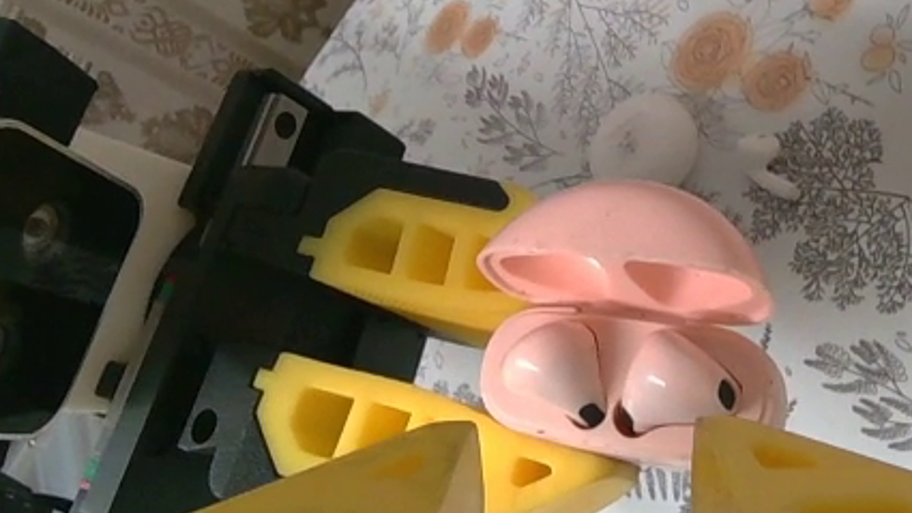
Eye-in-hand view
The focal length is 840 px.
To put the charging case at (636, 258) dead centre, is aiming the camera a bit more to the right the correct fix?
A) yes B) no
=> A
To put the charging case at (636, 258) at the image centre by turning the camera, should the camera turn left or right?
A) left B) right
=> B
